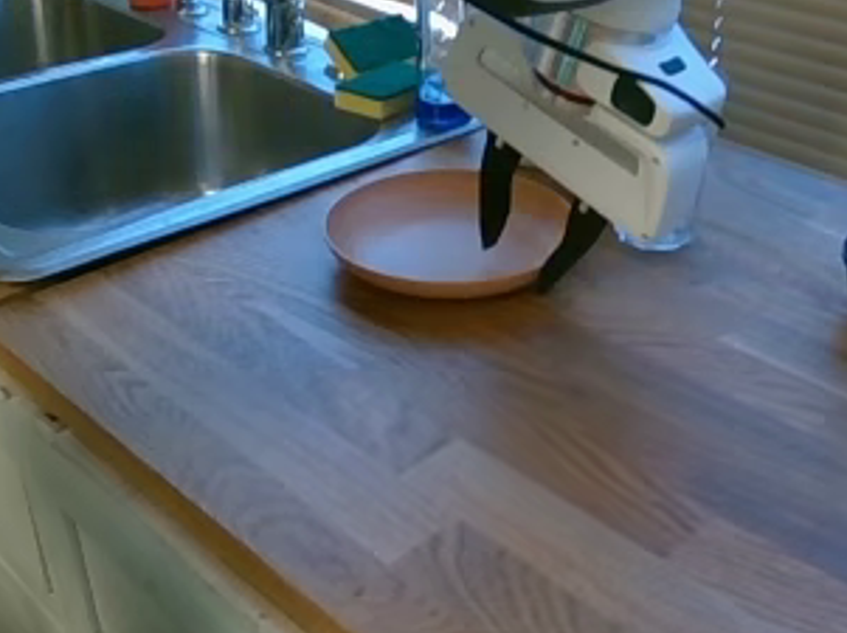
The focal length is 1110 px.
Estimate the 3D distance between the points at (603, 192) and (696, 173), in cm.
6.1
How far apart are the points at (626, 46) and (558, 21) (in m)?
0.042
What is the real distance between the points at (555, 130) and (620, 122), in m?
0.063
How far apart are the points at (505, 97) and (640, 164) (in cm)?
11.1
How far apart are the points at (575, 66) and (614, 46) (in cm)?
2.6
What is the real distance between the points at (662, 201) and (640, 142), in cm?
3.8
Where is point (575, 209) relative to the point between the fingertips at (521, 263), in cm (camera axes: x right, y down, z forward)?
3.1, -3.1, -7.4
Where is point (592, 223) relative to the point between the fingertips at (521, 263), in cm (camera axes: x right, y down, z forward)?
4.2, -2.1, -8.0
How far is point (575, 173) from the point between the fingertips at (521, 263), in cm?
11.3
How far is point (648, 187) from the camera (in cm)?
66.9
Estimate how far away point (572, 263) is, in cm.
75.8
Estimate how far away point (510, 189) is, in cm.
78.6
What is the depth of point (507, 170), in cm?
76.5
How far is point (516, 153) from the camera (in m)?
0.759
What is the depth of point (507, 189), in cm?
78.3
